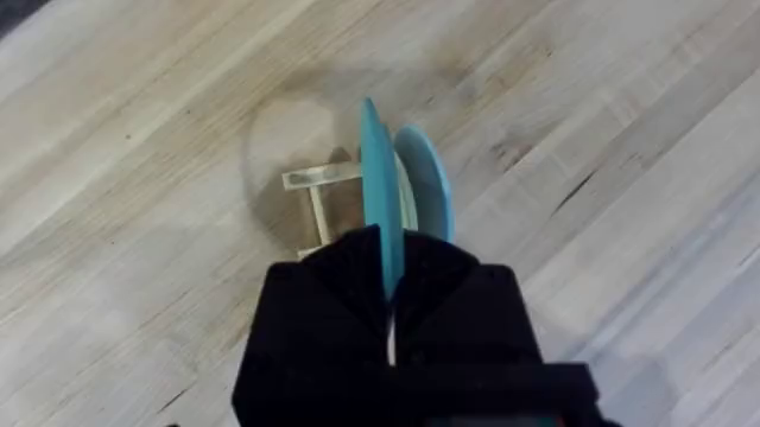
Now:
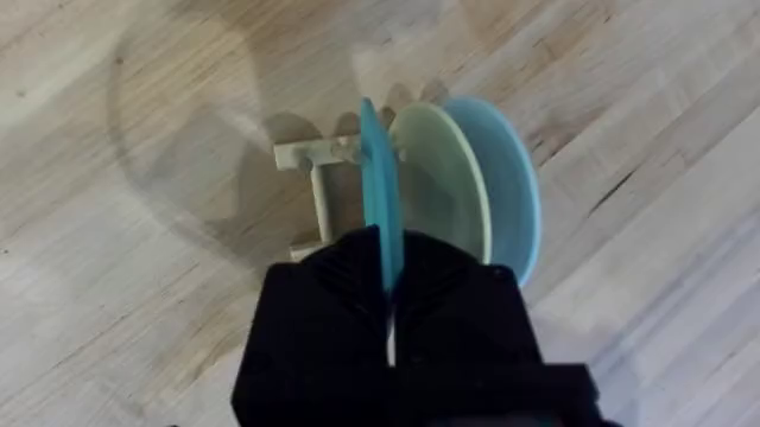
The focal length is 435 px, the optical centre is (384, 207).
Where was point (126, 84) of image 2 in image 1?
[192, 127]
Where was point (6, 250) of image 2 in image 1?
[113, 242]
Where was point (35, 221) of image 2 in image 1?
[131, 221]
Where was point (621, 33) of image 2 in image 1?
[564, 64]
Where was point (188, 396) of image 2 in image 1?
[230, 357]
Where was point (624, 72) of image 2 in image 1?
[570, 94]
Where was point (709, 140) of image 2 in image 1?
[663, 145]
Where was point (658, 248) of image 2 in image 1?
[628, 241]
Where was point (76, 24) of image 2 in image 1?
[162, 90]
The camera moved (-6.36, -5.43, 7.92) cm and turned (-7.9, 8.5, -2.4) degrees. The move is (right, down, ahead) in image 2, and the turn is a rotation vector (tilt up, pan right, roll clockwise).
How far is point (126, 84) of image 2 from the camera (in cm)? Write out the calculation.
Match in image 1: (192, 127)
Lens distortion: small
Corrected for the turn = (192, 127) rotated by (7.9, -8.5, 2.4) degrees = (104, 43)
Parallax in y = 43 - 84 = -41 px
Pixels from centre = 43 - 207 = -164 px
Depth = (focal length * move down - pixels from centre * move ahead) / parallax = (435 * (-5.43) - (-164) * 7.92) / (-41) = (-2362.05 - (-1298.88)) / (-41) = -1063.17 / (-41) = 25.9 cm
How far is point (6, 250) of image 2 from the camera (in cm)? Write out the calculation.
Match in image 1: (113, 242)
Lens distortion: small
Corrected for the turn = (113, 242) rotated by (7.9, -8.5, 2.4) degrees = (13, 168)
Parallax in y = 168 - 250 = -82 px
Pixels from centre = 168 - 207 = -39 px
Depth = (focal length * move down - pixels from centre * move ahead) / parallax = (435 * (-5.43) - (-39) * 7.92) / (-82) = (-2362.05 - (-308.88)) / (-82) = -2053.17 / (-82) = 25.0 cm
